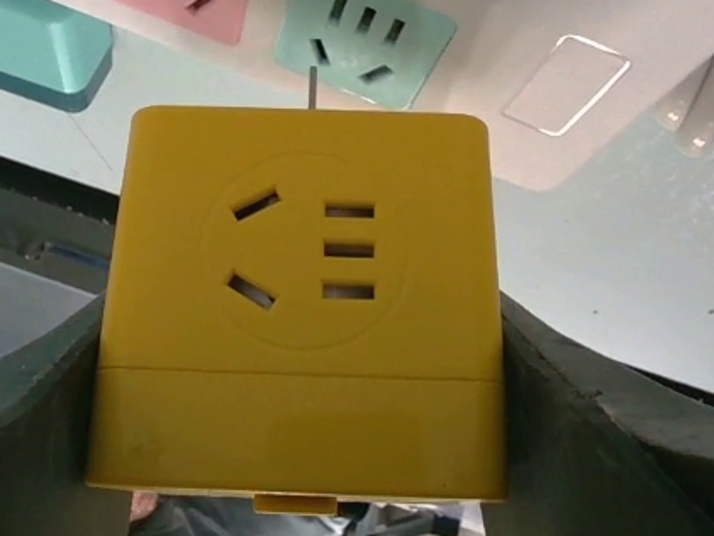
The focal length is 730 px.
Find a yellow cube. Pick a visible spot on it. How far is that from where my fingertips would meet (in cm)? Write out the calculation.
Where the fingertips would meet: pixel (303, 285), depth ≈ 14.9 cm
Yellow cube: pixel (297, 380), depth ≈ 10.0 cm
Ahead = object depth - fingertip depth = 10.0 - 14.9 = -4.9 cm
Right of the fingertips ≈ -0.1 cm
Down from the fingertips ≈ 0.8 cm
Total distance = √(ahead² + right² + down²) = √((-4.9)² + (-0.1)² + 0.8²) = 5.0 cm
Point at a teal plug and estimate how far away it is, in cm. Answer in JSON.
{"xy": [33, 46], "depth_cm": 20.4}
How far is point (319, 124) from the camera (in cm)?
11.5
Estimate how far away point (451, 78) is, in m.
0.156
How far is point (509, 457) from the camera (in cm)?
10.6
